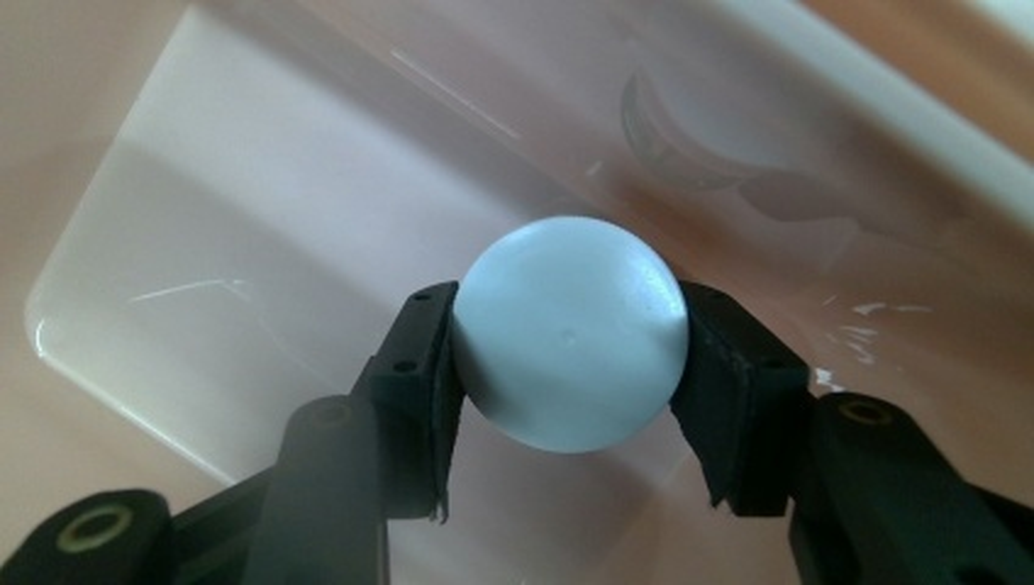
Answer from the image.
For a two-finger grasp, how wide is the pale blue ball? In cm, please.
3.8 cm
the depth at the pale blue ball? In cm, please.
8.3 cm
